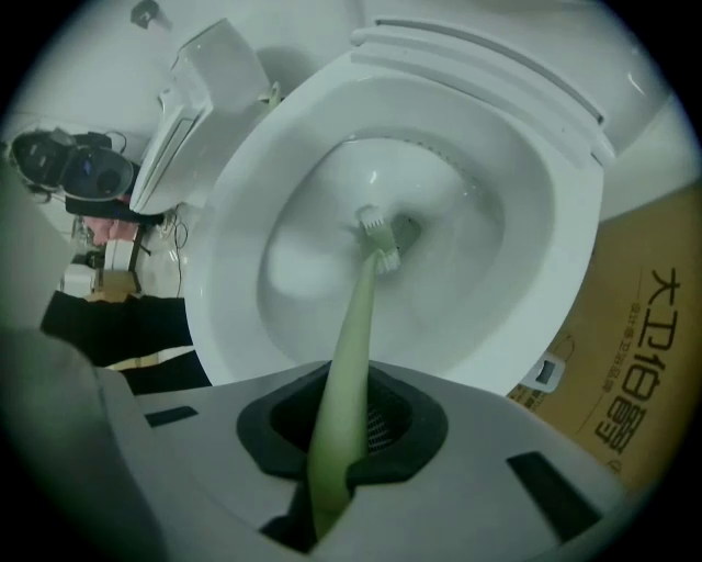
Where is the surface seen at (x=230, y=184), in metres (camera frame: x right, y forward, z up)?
(-0.123, 0.137, 0.094)

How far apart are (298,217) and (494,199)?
10.66 inches

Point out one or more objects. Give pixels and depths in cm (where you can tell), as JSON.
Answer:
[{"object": "toilet bowl", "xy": [499, 253]}, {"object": "green toilet brush", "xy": [353, 329], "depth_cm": 10.8}]

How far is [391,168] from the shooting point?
0.779 feet

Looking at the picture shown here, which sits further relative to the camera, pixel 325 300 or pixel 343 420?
pixel 325 300

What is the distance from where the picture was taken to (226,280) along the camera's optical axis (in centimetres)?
14.9

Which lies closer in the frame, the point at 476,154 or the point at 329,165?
the point at 476,154

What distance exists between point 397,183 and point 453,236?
0.13 meters

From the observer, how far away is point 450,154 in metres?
0.17

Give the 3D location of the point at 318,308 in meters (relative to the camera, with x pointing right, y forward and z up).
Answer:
(-0.051, 0.263, -0.055)

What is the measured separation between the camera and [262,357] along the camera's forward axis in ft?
0.51

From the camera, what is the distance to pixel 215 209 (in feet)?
0.45

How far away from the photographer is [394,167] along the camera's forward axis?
0.769 feet

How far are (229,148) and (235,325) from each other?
66.2cm

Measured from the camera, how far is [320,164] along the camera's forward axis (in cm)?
22.1

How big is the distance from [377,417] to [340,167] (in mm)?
297

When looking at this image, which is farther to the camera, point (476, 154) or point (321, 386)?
point (476, 154)

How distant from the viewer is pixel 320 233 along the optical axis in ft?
0.88
